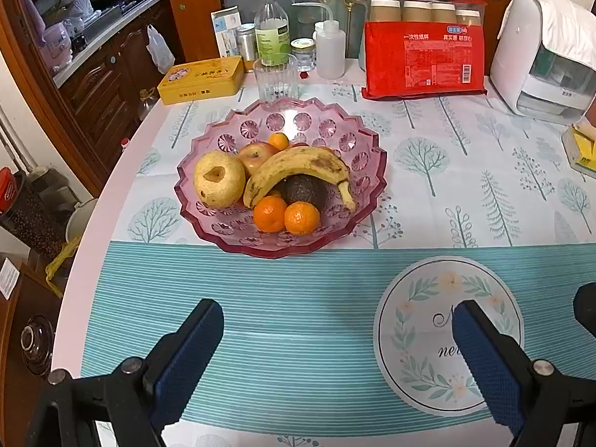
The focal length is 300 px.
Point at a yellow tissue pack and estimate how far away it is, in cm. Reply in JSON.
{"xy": [587, 157], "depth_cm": 45.0}
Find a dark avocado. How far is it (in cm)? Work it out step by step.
Position in the image: (304, 188)
Edges: (281, 186), (327, 195)
Span in pixels = sqrt((327 - 281)**2 + (195 - 186)**2) = 47 px
Physical span ~ 5.9 cm
Depth = focal length * physical span / span in pixels = 300 * 5.9 / 47 = 37.7 cm
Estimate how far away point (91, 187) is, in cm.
105.4
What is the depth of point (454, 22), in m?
0.476
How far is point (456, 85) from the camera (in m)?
0.551
